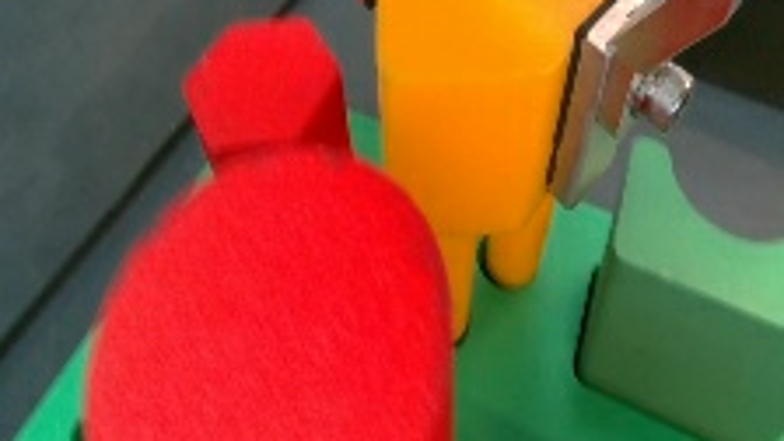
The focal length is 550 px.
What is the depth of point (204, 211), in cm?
8.4
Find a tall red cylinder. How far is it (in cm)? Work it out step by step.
Position in the image: (267, 383)
Endpoints: (89, 385), (449, 385)
Size in the image = 449 - 89 = 360 px
True size ≈ 4.6 cm
Distance from the camera = focal length * true size / size in the image = 550 * 4.6 / 360 = 7.0 cm
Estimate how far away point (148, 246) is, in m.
0.081
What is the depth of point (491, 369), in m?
0.179
